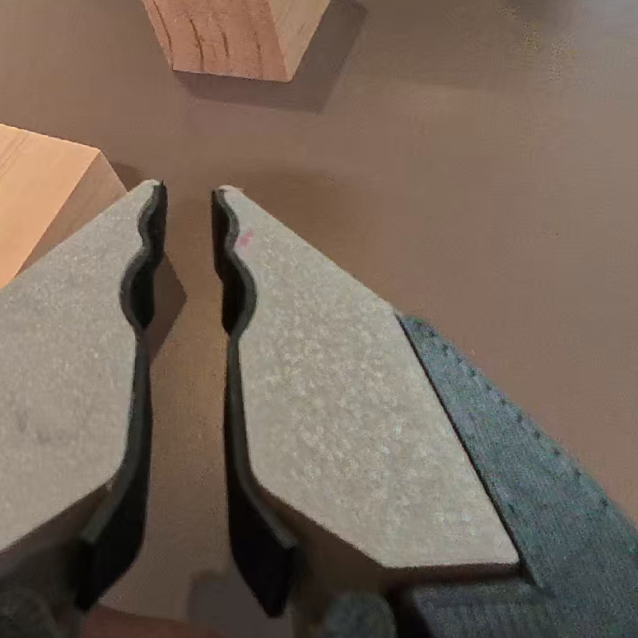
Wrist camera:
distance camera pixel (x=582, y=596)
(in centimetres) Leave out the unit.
7.0
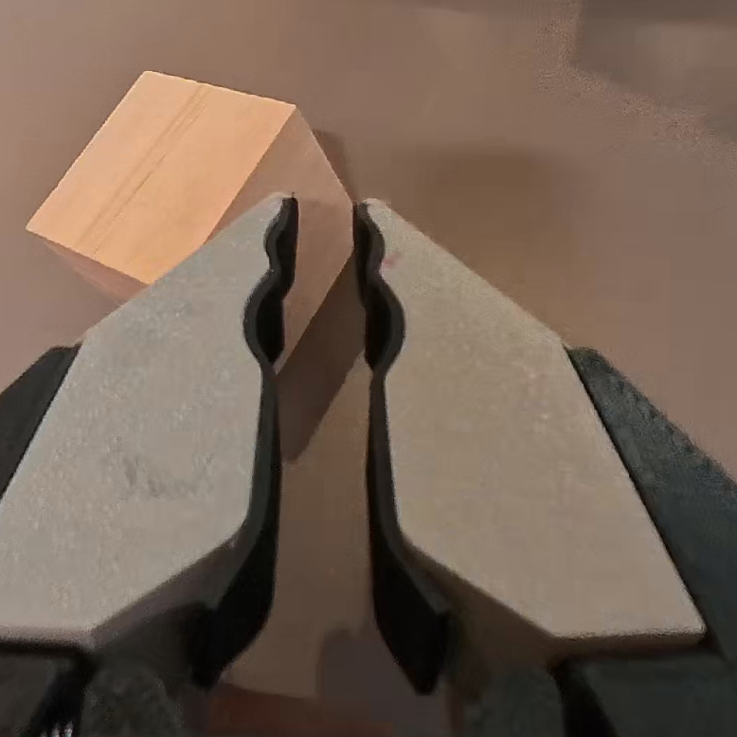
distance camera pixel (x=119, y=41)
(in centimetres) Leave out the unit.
27.6
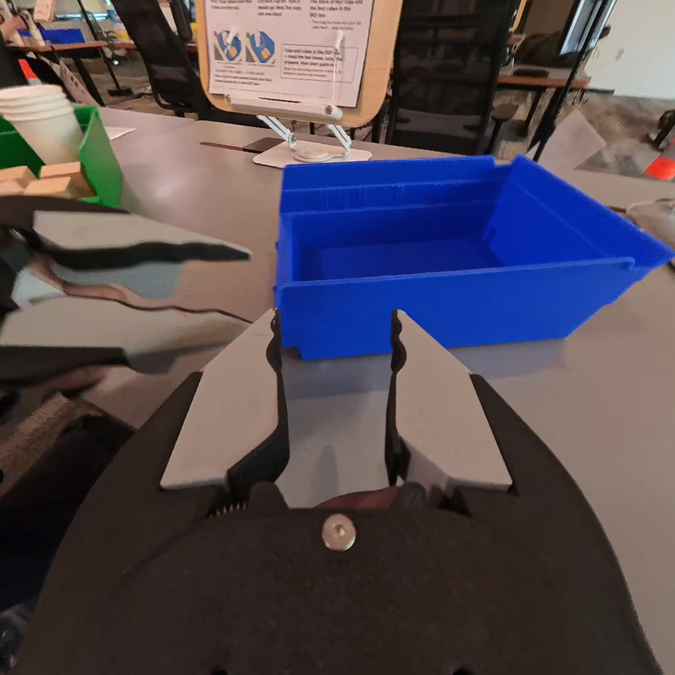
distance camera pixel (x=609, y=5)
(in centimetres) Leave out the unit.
113.0
